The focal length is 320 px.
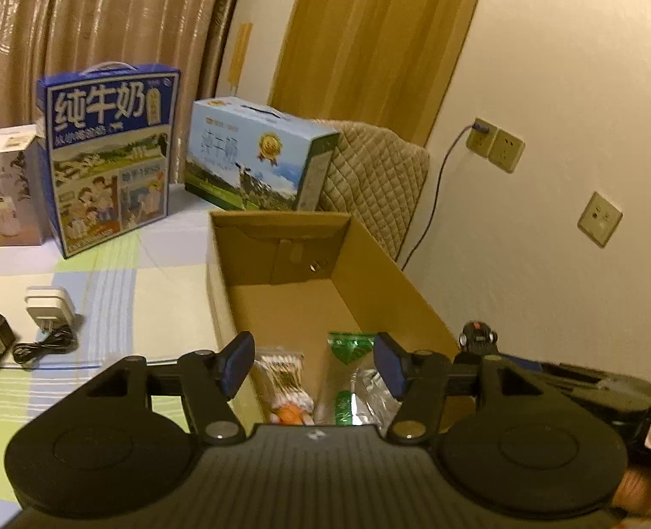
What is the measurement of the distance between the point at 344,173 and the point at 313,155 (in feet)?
0.86

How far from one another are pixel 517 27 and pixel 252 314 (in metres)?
0.93

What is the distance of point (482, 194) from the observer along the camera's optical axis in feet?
2.48

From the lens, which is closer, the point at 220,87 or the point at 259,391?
the point at 259,391

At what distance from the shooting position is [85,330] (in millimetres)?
323

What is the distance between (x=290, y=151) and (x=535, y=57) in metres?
0.66

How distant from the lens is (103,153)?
367 mm

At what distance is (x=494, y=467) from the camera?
4.5cm

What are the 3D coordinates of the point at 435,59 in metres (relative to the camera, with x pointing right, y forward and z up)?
(0.310, 0.715, 0.566)

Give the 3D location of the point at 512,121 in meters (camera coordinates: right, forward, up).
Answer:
(0.468, 0.640, 0.352)

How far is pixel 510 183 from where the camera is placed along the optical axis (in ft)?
2.22

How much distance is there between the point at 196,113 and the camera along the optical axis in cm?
54.6

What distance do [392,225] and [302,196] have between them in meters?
0.45

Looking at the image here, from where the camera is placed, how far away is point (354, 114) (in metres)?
0.74

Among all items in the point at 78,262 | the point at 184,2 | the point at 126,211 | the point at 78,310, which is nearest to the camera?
the point at 78,310

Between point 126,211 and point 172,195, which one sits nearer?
point 126,211

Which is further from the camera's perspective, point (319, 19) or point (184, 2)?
point (184, 2)

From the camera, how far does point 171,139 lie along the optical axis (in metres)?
0.47

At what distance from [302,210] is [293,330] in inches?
10.02

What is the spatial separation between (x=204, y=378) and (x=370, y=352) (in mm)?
334

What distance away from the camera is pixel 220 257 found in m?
0.42

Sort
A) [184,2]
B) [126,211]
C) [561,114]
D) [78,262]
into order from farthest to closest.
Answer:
[184,2] > [561,114] > [126,211] > [78,262]

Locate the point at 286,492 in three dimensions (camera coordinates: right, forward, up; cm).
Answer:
(-0.6, 4.4, -3.9)
